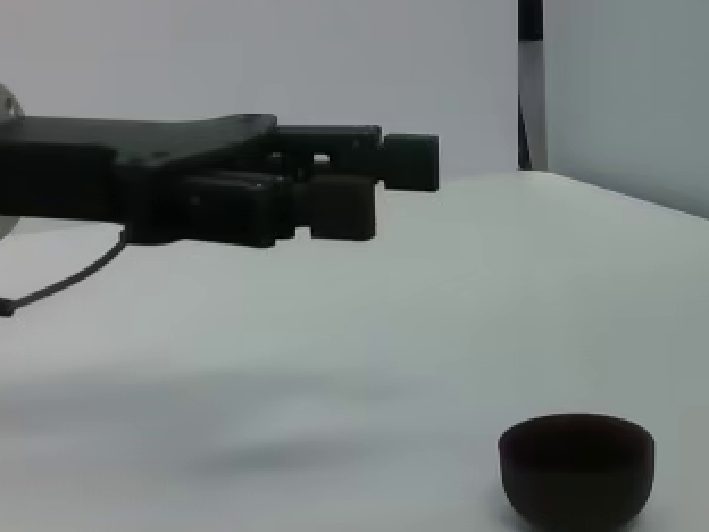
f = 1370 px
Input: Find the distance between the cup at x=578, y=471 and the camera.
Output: Roughly 42.6 centimeters from the viewpoint.
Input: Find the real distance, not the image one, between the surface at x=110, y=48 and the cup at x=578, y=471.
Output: The distance is about 53.8 centimeters.
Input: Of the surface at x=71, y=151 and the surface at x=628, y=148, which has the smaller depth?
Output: That would be the surface at x=71, y=151.
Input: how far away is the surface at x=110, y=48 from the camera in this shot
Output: I'd say 87.5 centimeters.
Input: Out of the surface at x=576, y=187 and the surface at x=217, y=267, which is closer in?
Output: The surface at x=217, y=267 is the nearer one.
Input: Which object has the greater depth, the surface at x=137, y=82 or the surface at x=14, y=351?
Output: The surface at x=137, y=82 is further away.
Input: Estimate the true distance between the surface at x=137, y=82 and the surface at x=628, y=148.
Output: They're about 33.0 centimeters apart.
